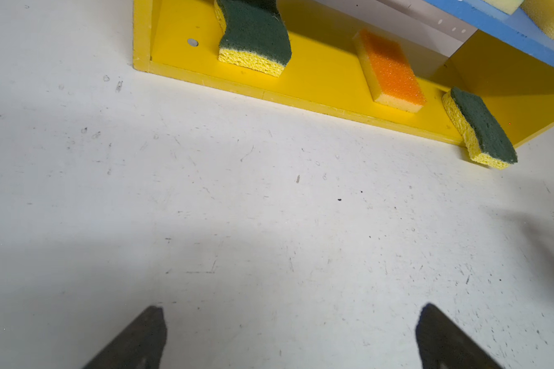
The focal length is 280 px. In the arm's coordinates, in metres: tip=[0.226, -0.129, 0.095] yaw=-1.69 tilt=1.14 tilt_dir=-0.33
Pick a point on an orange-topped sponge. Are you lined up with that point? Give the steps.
Orange-topped sponge: pixel (391, 70)
Where the gripper would land, going straight down: (221, 345)
Error right in the picture ≈ 0.173 m
Error up in the picture ≈ 0.279 m
Picture right, in the arm's axes = (cos(yaw), sin(yaw)) = (cos(-1.69), sin(-1.69)) = (-0.119, -0.993)
Picture up, in the arm's axes = (-sin(yaw), cos(yaw)) = (0.993, -0.119)
Move = error right × picture right + error up × picture up = 0.173 × (-0.119, -0.993) + 0.279 × (0.993, -0.119) = (0.256, -0.205) m
Target = tip + move = (0.226, -0.129) + (0.256, -0.205) = (0.482, -0.334) m
Length of the move = √(0.256² + (-0.205)²) = 0.328 m
Lined up (within 0.02 m)? 0.328 ≥ 0.02, so no
